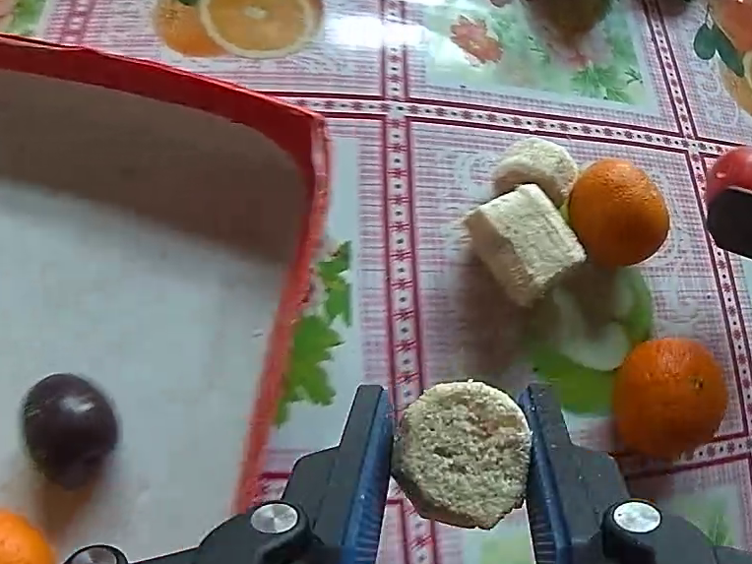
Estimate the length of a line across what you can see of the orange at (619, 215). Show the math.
Physical size: about 3.6 cm
Edges: (590, 163), (645, 261)
Size in pixels = sqrt((645 - 590)^2 + (261 - 163)^2) = 112 px
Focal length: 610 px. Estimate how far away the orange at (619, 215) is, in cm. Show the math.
Depth = focal length * physical size / size in pixels = 610 * 3.6 / 112 = 19.6 cm
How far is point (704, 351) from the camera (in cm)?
16.8
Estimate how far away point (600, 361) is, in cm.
18.9
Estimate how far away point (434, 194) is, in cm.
19.6
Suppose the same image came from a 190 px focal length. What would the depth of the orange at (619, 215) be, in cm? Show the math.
Depth = focal length * physical size / size in pixels = 190 * 3.6 / 112 = 6.1 cm
